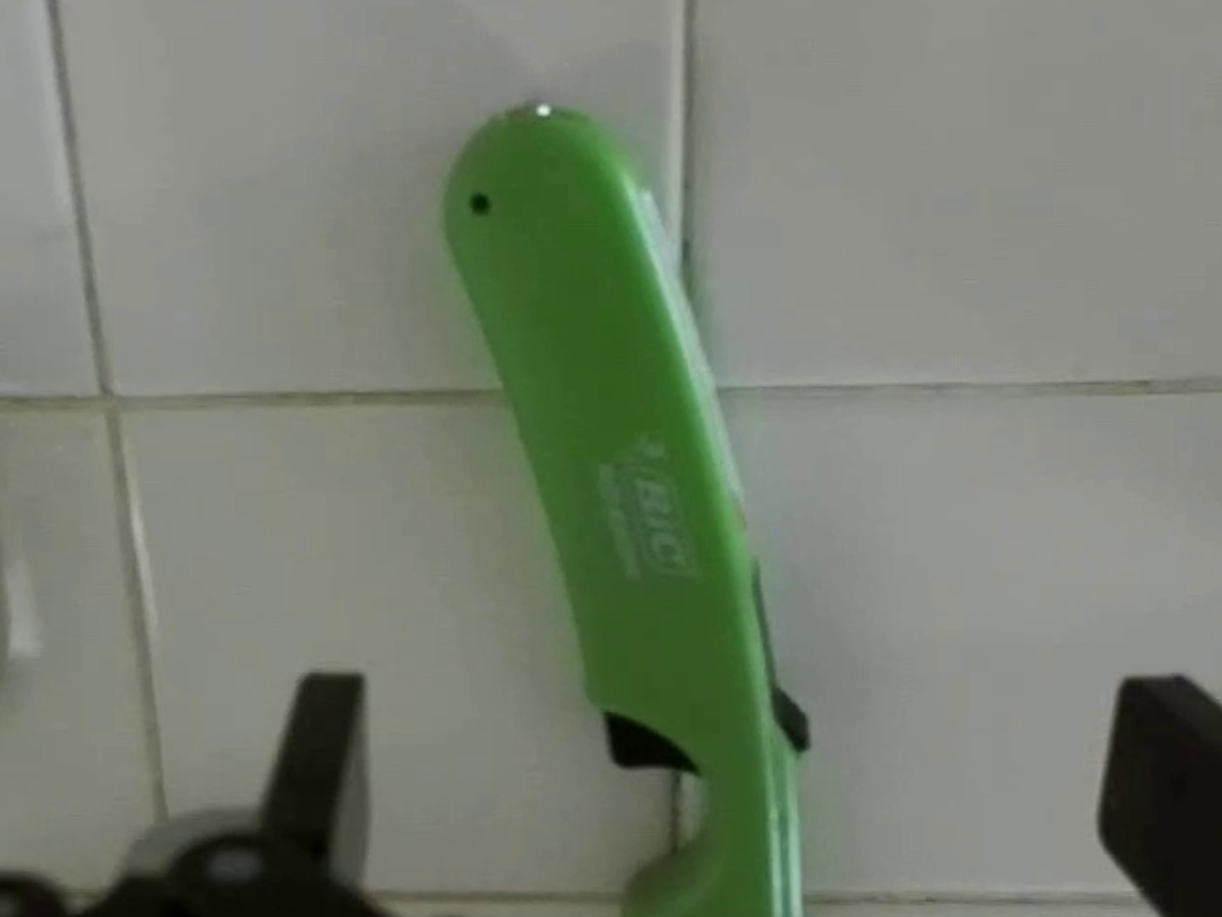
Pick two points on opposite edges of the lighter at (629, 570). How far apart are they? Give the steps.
True size ≈ 3.5 cm
Edges: (564, 587), (747, 540)
Apparent size = √((747 - 564)² + (587 - 540)²) = 189 px
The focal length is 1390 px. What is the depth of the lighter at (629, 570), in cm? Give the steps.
Distance from the camera = focal length · true size / apparent size = 1390 · 3.5 / 189 = 25.7 cm
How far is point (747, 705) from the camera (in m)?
0.26
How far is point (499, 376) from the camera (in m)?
0.25
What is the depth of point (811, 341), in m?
0.26
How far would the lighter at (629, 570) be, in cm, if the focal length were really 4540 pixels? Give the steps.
Distance from the camera = focal length · true size / apparent size = 4540 · 3.5 / 189 = 84.1 cm
